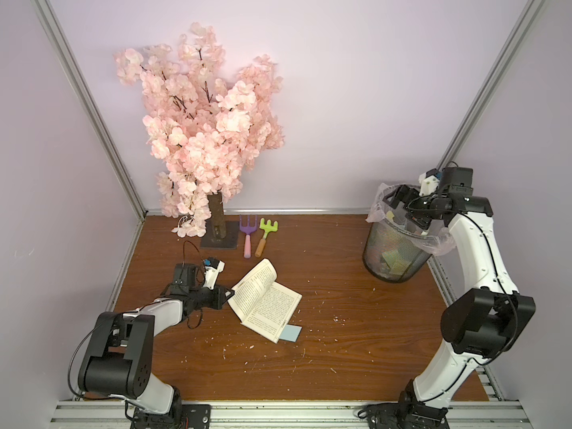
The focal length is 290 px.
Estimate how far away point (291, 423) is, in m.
0.76
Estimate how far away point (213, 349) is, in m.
0.88
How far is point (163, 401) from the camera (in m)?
0.63
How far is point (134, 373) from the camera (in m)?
0.45
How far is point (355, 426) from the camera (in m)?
0.74
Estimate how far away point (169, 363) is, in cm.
85.1
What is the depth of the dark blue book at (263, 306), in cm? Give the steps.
Endpoints: (241, 325), (285, 287)
Actual size ≈ 19.2 cm
Apparent size = √((285 - 241)² + (325 - 287)²) = 58 px
Distance = focal length × actual size / apparent size = 290 × 19.2 / 58 = 96.0 cm
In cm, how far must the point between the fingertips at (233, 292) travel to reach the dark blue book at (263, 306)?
10.9
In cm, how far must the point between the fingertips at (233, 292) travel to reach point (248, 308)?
6.9
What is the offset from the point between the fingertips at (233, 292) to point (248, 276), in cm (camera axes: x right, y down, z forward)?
4.7, -4.9, 1.6
